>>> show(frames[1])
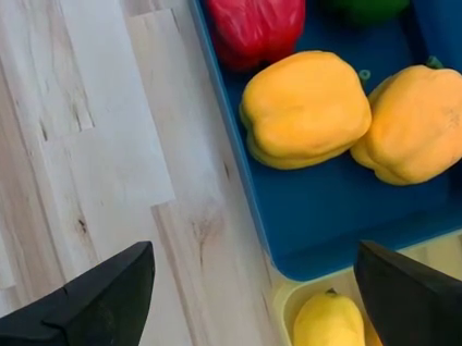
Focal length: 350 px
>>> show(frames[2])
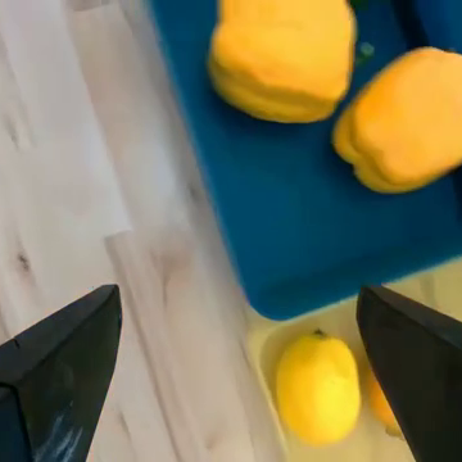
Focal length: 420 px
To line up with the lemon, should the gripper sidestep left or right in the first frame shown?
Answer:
right
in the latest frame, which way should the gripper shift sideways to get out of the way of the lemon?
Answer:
left
